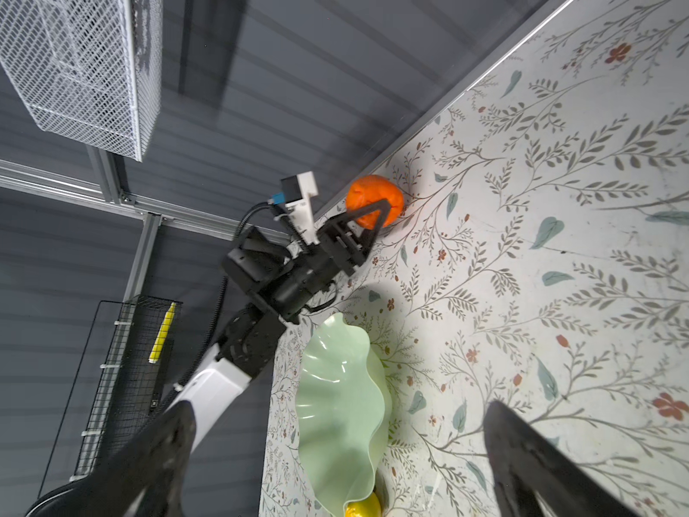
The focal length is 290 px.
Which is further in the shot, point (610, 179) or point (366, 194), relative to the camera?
point (366, 194)

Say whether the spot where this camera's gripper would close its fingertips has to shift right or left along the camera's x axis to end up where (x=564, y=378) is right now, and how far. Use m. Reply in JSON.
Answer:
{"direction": "right", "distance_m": 0.174}

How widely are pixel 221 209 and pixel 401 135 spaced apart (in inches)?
21.02

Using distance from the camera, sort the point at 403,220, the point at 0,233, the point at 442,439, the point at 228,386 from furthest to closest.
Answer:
the point at 0,233 > the point at 403,220 > the point at 228,386 > the point at 442,439

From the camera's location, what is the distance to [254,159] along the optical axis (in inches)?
23.45

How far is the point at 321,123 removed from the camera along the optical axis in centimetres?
49.9

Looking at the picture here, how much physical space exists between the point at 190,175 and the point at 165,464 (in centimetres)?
69.9

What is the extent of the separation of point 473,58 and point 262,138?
36.5 centimetres

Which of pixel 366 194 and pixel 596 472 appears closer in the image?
pixel 596 472

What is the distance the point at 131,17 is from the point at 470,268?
1.230 feet

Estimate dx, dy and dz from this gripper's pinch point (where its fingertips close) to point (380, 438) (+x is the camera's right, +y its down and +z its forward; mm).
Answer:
(42, 142, 237)

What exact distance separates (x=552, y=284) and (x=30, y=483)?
0.93 metres

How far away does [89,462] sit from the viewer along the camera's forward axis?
595mm

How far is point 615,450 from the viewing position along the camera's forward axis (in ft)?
0.66

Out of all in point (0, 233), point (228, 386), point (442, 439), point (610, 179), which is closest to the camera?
point (610, 179)

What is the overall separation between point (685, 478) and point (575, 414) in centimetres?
5.5

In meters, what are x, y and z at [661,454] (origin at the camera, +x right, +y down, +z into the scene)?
(0.194, 0.112, 0.183)

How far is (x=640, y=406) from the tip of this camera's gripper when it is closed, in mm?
222

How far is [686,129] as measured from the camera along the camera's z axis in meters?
0.20

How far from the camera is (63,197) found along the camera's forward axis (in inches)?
26.84

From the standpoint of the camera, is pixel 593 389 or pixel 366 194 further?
pixel 366 194

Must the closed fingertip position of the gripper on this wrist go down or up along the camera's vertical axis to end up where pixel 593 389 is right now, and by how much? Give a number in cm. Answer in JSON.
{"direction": "down", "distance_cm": 4.0}

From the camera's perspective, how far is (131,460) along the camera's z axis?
0.07 metres

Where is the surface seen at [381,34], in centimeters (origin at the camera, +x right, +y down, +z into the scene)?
(4.6, -26.3, 35.7)

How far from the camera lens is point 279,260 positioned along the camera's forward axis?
15.21 inches

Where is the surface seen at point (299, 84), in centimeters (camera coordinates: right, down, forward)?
(-6.8, -24.5, 43.0)

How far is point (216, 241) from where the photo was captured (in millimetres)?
861
